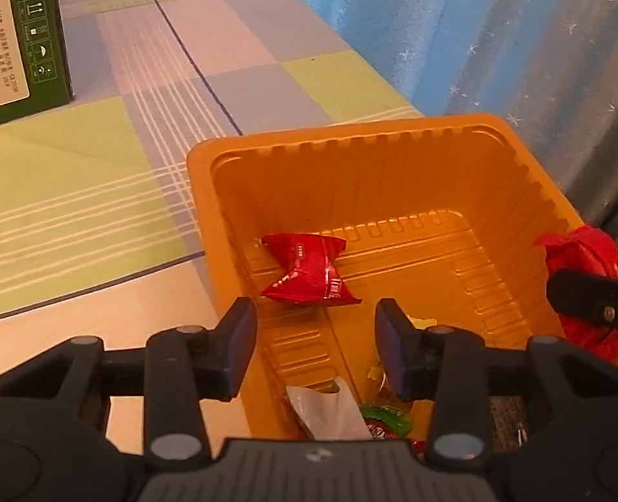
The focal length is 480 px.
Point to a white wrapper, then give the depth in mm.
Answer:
(325, 407), 215 mm

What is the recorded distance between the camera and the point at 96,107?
0.350m

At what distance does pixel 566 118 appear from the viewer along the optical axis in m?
0.911

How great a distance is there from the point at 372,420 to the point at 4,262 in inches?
9.17

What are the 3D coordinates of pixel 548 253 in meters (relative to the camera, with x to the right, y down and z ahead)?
(0.100, 0.003, 0.185)

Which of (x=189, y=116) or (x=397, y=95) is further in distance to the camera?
(x=397, y=95)

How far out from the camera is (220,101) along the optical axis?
14.69 inches

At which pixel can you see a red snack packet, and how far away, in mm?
[309, 268], 253 mm

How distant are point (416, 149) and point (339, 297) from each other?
11.1 centimetres

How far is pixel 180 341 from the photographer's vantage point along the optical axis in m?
0.095

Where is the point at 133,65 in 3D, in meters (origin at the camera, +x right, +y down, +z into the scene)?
(-0.159, -0.162, 0.390)

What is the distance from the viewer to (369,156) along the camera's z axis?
28.5 cm

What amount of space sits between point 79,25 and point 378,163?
0.356 meters

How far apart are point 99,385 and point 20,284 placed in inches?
8.41

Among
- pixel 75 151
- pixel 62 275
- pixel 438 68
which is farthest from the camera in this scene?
pixel 438 68

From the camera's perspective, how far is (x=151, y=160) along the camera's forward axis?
1.068 feet

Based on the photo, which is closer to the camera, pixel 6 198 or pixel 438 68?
pixel 6 198

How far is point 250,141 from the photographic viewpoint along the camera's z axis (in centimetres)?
25.8

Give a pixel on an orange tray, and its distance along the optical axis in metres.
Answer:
(351, 135), 0.273 metres

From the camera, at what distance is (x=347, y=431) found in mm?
212
